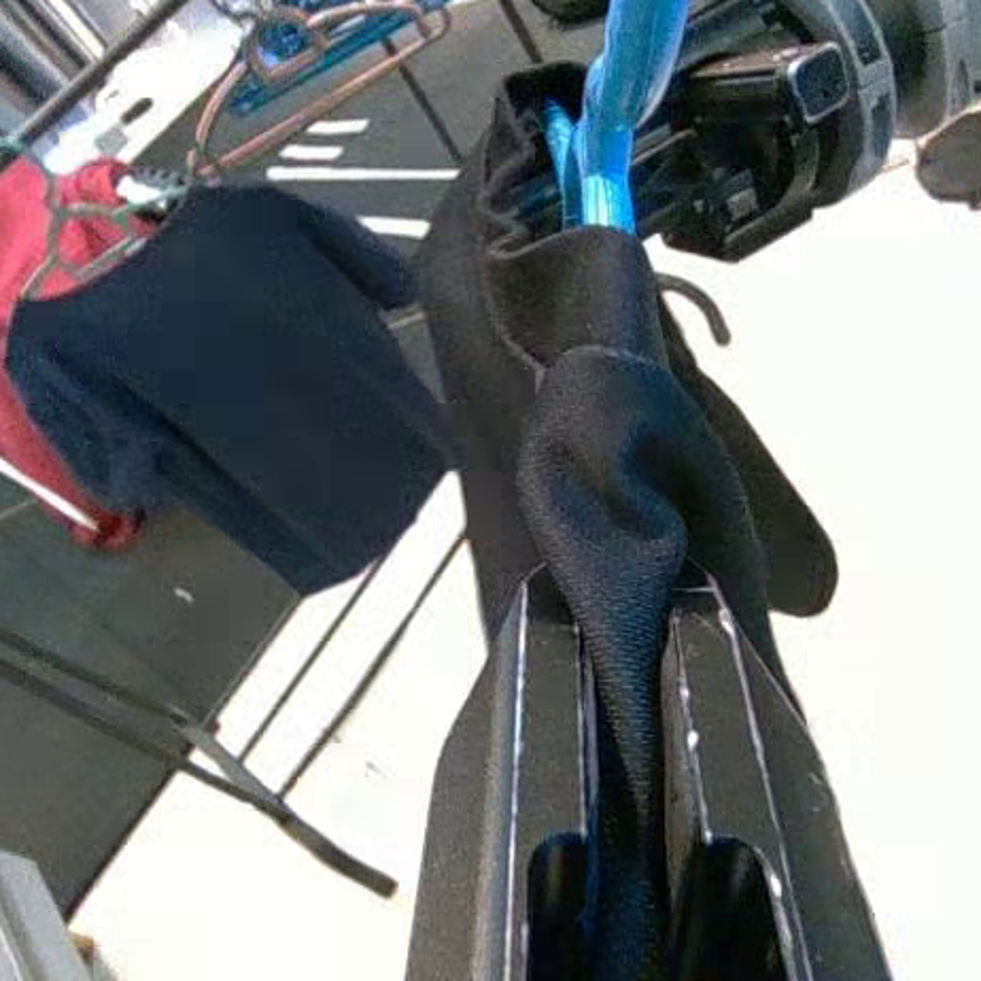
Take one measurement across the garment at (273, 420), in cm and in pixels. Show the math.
True size ~ 43.6 cm
Edge pixels: (150, 240), (369, 561)
Size in the image = sqrt((369 - 150)**2 + (561 - 240)**2) = 389 px
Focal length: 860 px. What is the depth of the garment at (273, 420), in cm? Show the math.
Distance from the camera = focal length * true size / size in the image = 860 * 43.6 / 389 = 96.4 cm
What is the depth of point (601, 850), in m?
0.073
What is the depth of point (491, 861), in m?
0.064
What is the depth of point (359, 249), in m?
0.892
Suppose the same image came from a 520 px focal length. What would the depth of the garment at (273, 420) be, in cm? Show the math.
Distance from the camera = focal length * true size / size in the image = 520 * 43.6 / 389 = 58.3 cm
